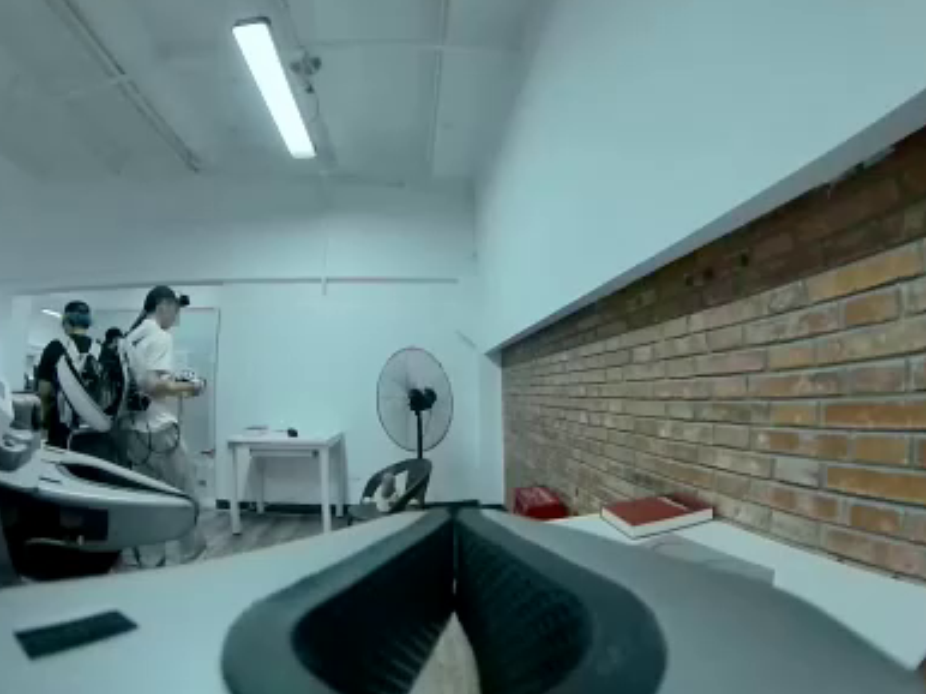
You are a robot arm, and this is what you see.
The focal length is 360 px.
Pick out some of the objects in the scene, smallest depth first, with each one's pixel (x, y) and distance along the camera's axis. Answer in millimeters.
red book: [641, 517]; 747 mm
fluorescent ceiling light: [255, 42]; 1474 mm
red box: [538, 503]; 1599 mm
black chair: [416, 493]; 1873 mm
small white table: [269, 443]; 2366 mm
black standing fan: [413, 397]; 2545 mm

